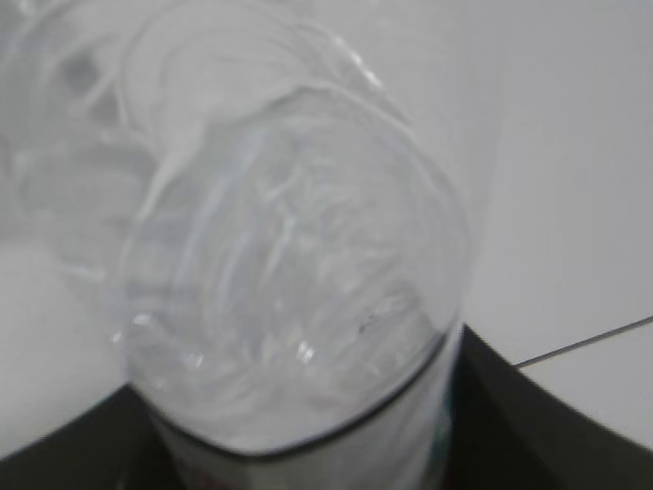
**Question:** What depth does the camera see the point at (612, 55) at? [cm]
**Answer:** approximately 28.8 centimeters

**Question:** Looking at this photo, would you say the point at (6, 351) is nearer to the camera than the point at (612, 267)? Reply YES or NO.
**Answer:** YES

**Question:** Checking: how far is the point at (539, 78) from my camera right now? [cm]
**Answer:** approximately 31.3 centimeters

**Question:** In terms of distance from the camera, does the point at (94, 390) exceed the point at (544, 176)? Reply YES or NO.
**Answer:** NO

**Question:** How far does the point at (10, 420) lie from the point of view of this shot? [cm]
**Answer:** approximately 16.8 centimeters

